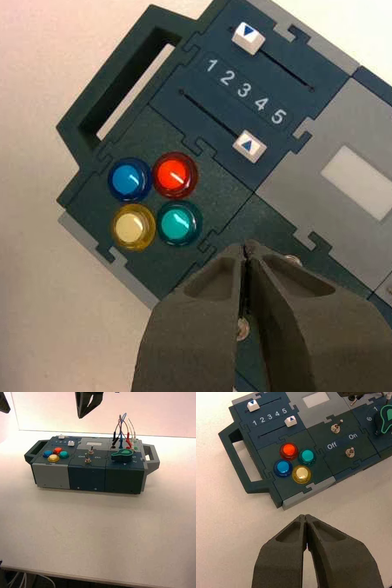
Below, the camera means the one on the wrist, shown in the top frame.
**Question:** Give me the width of the teal button at (177, 223), please. Tell me briefly.
**Answer:** About 3.0 cm, judging by the image.

**Question:** Depth to the teal button at (177, 223), please. Tell me briefly.
**Answer:** Depth: 25.1 cm.

